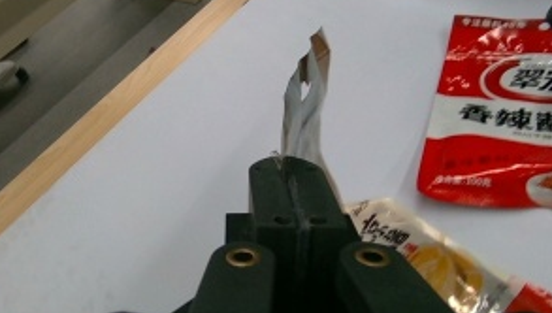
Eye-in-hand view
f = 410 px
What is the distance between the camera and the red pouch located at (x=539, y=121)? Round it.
0.35 m
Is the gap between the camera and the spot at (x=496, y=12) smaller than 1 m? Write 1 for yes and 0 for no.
1
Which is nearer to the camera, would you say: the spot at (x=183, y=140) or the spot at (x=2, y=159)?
The spot at (x=183, y=140)
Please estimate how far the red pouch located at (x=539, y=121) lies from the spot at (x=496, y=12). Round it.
0.16 m
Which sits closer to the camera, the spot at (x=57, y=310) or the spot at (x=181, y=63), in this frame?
The spot at (x=57, y=310)
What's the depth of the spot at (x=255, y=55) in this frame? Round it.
0.49 m
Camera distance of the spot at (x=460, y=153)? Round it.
0.33 m
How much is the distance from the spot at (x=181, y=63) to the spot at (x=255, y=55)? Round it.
0.12 m
